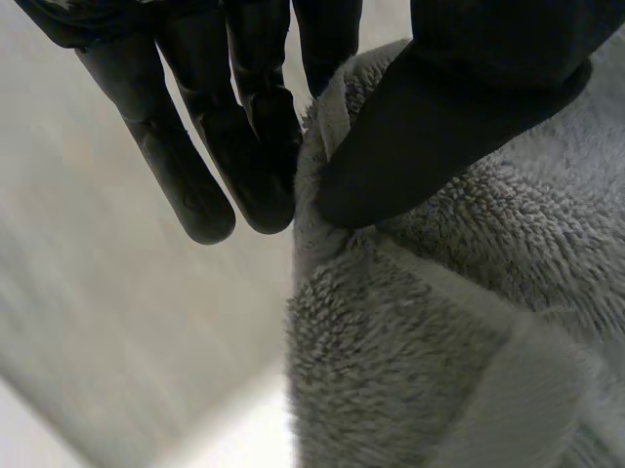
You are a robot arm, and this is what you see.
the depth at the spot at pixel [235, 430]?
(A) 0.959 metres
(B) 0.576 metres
(B) 0.576 metres
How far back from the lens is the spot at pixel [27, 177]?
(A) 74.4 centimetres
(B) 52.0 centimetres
(B) 52.0 centimetres
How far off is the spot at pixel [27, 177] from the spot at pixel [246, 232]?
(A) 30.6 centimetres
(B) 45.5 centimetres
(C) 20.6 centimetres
(A) 30.6 centimetres
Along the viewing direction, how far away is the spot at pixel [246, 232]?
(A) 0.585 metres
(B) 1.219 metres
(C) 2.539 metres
(A) 0.585 metres
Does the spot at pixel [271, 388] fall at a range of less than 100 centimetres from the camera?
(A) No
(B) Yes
(B) Yes
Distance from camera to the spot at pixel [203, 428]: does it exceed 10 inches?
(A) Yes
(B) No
(A) Yes
